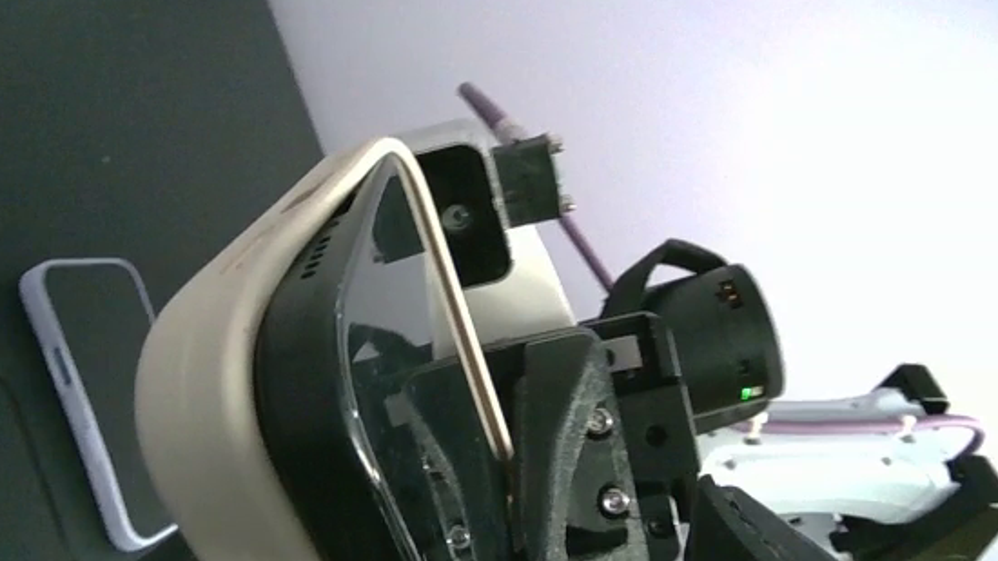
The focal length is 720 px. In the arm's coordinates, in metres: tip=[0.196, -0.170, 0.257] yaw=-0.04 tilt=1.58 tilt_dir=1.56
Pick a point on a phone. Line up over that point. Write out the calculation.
Phone: at (89, 307)
Spot straight below the gripper: below the image
Error right in the image ≈ -0.002 m
Error up in the image ≈ 0.255 m
Image right, in the arm's axes = (cos(yaw), sin(yaw)) = (cos(-0.04), sin(-0.04)) = (0.999, -0.040)
Image up, in the arm's axes = (-sin(yaw), cos(yaw)) = (0.040, 0.999)
Move = error right · image right + error up · image up = -0.002 · (0.999, -0.040) + 0.255 · (0.040, 0.999) = (0.008, 0.255) m
Target = tip + move = (0.196, -0.170) + (0.008, 0.255) = (0.204, 0.085) m
Distance to move = √(0.008² + 0.255²) = 0.255 m
Lined up to begin with (within 0.02 m)? 0.255 ≥ 0.02, so no
